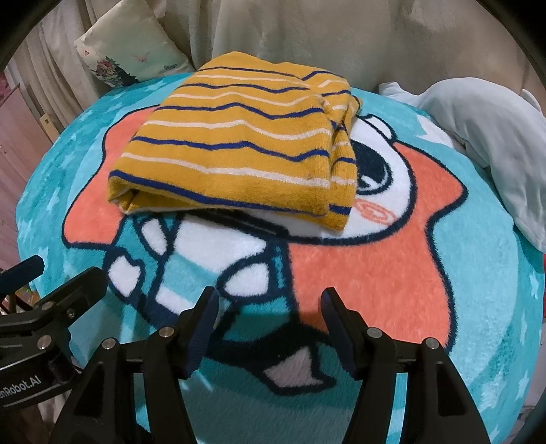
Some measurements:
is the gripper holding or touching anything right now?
No, the black fingers are open with nothing between them.

What's the camera depth reading for point [309, 378]? Roughly is fine. Don't use digits.
Eleven centimetres

How do point [326, 187] and the folded mustard striped garment located at [235, 150] compare, which is closer to the camera?
Point [326, 187]

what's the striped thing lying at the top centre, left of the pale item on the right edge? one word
Garment

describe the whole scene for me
A folded mustard cloth with navy and white stripes lies on a patterned teal, orange, navy and white fabric surface. Pale cushion-like items sit around the far edges. Black gripper fingers reach in from the bottom of the view.

How far is point [326, 187] from point [194, 91]? Roughly is fine. Don't use digits.
Seventeen centimetres

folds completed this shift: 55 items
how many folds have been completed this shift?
55 items have been folded this shift.

